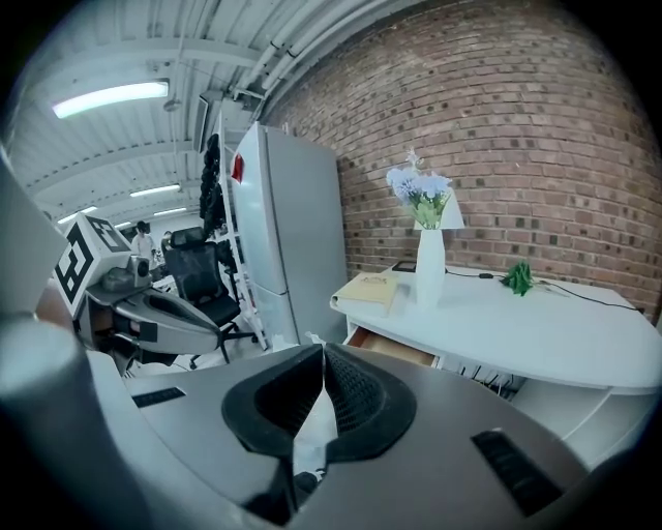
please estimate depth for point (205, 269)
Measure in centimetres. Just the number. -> 117.2
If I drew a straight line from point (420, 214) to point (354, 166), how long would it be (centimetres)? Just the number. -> 76.1
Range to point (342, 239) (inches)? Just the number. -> 40.0
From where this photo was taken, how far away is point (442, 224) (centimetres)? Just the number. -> 48.8
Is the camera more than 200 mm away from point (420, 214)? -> Yep
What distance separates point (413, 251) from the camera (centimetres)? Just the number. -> 79.1
